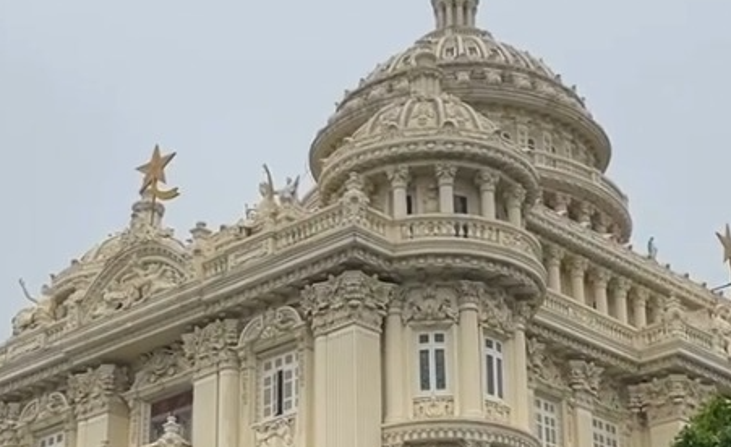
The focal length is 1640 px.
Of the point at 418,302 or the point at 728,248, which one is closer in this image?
the point at 418,302

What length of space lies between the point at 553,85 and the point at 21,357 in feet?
50.7

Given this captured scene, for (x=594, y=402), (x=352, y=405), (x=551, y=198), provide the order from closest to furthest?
(x=352, y=405), (x=594, y=402), (x=551, y=198)

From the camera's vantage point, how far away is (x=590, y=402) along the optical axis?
32550 mm

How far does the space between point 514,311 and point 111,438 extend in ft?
27.6

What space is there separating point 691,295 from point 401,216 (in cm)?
1113

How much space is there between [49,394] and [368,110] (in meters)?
10.5

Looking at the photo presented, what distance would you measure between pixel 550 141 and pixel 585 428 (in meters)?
11.1

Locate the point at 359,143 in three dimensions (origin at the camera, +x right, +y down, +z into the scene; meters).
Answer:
(-0.11, -1.53, 31.68)

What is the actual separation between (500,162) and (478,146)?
540 millimetres

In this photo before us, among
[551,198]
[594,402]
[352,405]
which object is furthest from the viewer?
[551,198]

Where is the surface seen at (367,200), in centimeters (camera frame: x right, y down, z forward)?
(4, -42, 2956)

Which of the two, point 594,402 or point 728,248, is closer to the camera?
point 594,402

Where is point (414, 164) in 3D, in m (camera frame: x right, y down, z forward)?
(0.91, -1.10, 30.84)

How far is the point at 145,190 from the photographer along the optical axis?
35.5 metres

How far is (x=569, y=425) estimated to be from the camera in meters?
32.0

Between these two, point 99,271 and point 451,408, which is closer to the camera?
point 451,408

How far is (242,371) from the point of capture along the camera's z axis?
30.1 meters

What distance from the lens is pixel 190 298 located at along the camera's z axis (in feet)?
101

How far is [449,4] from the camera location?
4441 cm

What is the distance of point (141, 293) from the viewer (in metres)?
32.8

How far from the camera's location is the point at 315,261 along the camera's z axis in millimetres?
28699

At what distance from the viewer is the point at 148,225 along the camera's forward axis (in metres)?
34.2
